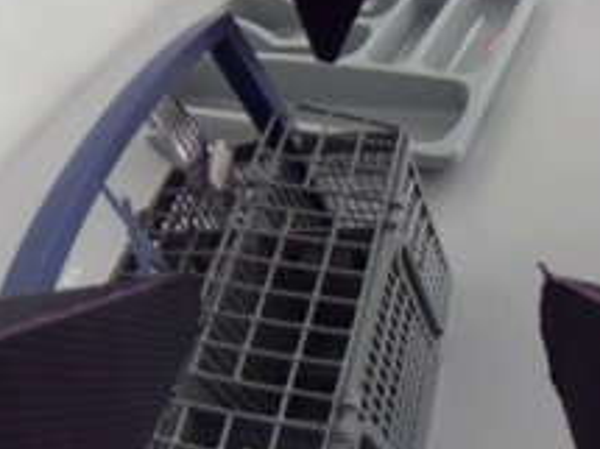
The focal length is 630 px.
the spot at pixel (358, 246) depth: 27.9 cm
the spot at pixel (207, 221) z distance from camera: 32.1 cm
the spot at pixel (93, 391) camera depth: 7.6 cm
